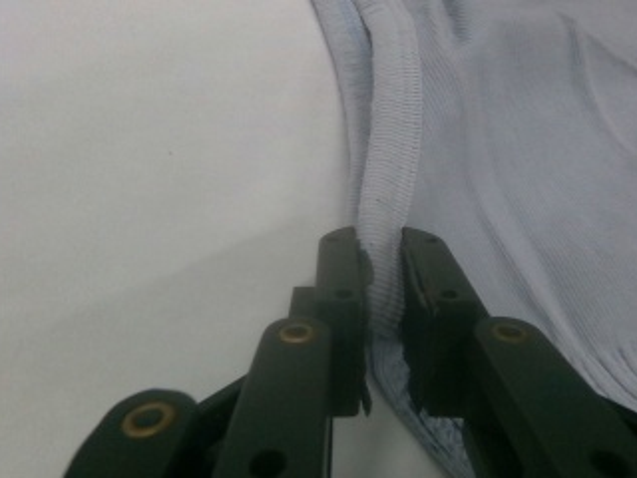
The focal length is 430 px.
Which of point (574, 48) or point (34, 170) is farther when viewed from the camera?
point (574, 48)

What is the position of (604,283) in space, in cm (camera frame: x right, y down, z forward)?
(9.3, 1.5, 13.7)

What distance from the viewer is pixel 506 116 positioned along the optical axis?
6.10 inches

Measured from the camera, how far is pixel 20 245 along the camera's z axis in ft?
0.340

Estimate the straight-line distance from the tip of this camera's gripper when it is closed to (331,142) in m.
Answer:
0.042

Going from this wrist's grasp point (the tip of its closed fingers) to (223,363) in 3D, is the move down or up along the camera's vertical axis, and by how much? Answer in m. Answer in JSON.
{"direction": "down", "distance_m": 0.022}

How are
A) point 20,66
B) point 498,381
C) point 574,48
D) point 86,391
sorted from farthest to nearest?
1. point 574,48
2. point 20,66
3. point 86,391
4. point 498,381

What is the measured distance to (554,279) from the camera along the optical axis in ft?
0.424

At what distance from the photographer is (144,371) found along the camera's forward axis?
0.099 meters

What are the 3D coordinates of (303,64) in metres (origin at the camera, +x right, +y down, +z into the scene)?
(-0.005, -0.057, 0.143)

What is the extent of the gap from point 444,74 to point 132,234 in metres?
0.109

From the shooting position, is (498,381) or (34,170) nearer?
(498,381)

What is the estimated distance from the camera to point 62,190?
110 millimetres

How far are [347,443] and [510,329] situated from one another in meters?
0.043

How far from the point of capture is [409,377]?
0.091 meters

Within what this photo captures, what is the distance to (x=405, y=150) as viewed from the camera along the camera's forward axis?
4.43 inches

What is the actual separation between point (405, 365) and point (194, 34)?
117 millimetres

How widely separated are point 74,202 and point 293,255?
0.185 ft

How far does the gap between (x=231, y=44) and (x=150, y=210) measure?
6.3 cm

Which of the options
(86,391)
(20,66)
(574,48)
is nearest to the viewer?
(86,391)

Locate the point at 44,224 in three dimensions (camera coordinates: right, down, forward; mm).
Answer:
(-66, -4, 107)

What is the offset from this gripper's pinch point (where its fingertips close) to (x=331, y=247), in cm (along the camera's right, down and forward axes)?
(-1.2, -0.6, -1.9)

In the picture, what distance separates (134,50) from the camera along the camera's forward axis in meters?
0.130

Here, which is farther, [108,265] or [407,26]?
[407,26]

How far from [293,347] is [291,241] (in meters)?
0.054

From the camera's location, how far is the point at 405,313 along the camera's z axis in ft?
0.285

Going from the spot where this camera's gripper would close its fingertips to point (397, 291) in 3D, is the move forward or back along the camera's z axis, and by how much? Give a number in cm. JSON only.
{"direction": "back", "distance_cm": 1.9}
